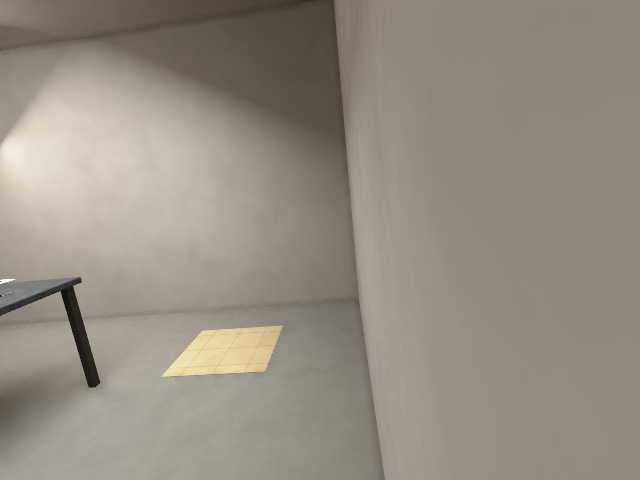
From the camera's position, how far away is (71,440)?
1.569 metres

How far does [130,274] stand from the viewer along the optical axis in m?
3.042

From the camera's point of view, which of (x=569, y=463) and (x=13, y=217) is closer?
(x=569, y=463)

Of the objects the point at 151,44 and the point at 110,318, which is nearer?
the point at 151,44

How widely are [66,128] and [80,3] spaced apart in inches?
43.38

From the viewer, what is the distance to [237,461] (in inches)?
53.02

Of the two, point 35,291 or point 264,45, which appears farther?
point 264,45

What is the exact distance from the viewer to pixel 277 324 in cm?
261.1

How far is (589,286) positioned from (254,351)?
7.691 ft

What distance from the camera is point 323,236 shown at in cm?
282.4

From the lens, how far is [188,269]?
298.7cm

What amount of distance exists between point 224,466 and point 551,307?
5.404 feet

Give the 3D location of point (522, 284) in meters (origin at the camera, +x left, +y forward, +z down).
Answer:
(-0.079, 0.117, 0.017)

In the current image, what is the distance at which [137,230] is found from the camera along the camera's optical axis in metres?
2.939

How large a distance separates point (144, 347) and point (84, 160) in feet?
6.041

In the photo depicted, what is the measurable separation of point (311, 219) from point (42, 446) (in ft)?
7.301

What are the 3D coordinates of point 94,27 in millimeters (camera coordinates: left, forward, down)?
(1855, 2477, -1748)

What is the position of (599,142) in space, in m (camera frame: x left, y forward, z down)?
(-0.071, 0.077, -0.025)

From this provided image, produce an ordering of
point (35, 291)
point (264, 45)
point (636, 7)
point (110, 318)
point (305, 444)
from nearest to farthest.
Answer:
point (636, 7) → point (305, 444) → point (35, 291) → point (264, 45) → point (110, 318)

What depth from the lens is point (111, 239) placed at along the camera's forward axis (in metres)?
2.977

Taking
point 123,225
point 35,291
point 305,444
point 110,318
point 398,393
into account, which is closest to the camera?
point 398,393

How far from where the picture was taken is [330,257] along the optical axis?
286.1cm

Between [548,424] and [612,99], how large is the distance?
107mm
